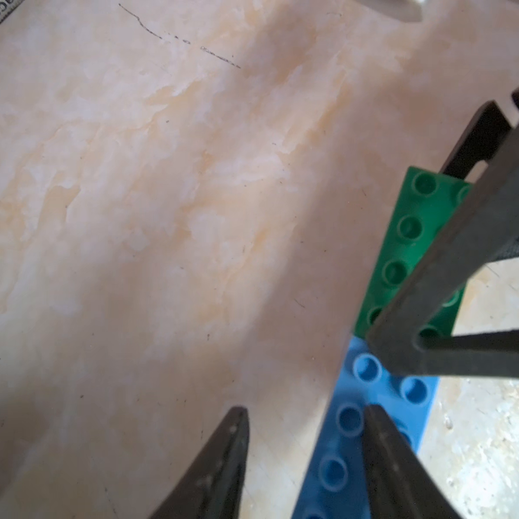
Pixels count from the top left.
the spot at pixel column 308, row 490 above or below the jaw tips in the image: below
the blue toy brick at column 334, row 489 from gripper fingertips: 22 mm
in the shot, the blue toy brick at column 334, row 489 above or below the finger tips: below
